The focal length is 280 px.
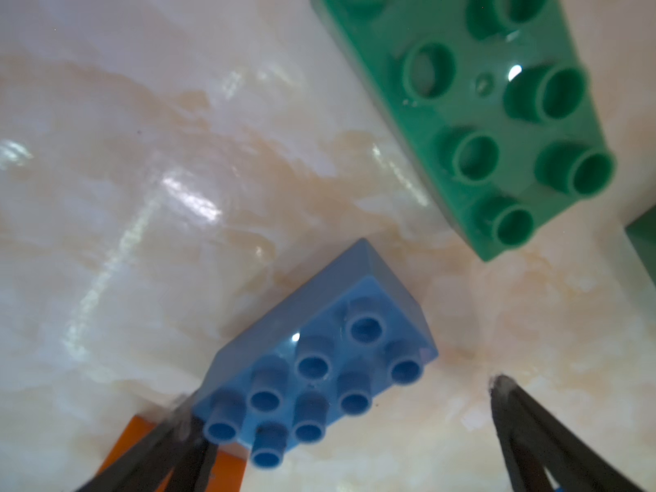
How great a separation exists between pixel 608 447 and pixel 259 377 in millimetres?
170

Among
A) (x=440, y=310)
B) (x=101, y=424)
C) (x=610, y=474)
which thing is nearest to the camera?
(x=610, y=474)

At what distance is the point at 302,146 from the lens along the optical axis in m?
0.071

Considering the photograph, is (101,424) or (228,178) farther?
(101,424)

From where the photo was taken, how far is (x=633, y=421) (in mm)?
115

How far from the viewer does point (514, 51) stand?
1.73 inches

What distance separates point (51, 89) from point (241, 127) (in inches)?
1.64

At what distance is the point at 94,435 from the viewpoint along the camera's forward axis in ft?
0.380

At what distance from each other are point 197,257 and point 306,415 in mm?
52

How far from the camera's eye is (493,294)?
0.289 ft

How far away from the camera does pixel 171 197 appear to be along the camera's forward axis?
7.7 centimetres

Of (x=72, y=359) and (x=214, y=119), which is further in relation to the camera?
(x=72, y=359)

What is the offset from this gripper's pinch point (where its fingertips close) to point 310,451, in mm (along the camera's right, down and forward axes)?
(-17, 33, 24)

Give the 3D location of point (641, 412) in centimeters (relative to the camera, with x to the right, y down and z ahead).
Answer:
(14.1, 7.0, 11.2)

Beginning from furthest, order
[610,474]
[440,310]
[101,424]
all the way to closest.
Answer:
[101,424] → [440,310] → [610,474]

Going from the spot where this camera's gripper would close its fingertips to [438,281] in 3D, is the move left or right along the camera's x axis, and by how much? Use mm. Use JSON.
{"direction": "right", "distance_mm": 26}

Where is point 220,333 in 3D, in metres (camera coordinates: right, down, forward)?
(-0.035, 0.027, 0.096)

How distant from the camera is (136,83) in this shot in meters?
0.067

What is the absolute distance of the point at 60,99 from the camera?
2.71 inches

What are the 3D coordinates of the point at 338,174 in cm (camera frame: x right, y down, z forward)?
(0.3, -1.8, 7.4)

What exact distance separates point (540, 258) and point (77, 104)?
0.131 m

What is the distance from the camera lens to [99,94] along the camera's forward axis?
6.8cm

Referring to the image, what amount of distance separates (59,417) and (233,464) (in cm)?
6.4

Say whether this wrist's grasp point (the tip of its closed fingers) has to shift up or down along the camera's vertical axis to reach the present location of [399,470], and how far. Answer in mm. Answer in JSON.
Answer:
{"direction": "down", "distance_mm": 48}

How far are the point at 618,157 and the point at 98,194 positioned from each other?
0.141m

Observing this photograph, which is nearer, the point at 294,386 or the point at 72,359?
the point at 294,386

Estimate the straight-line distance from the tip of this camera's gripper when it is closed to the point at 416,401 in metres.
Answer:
0.030
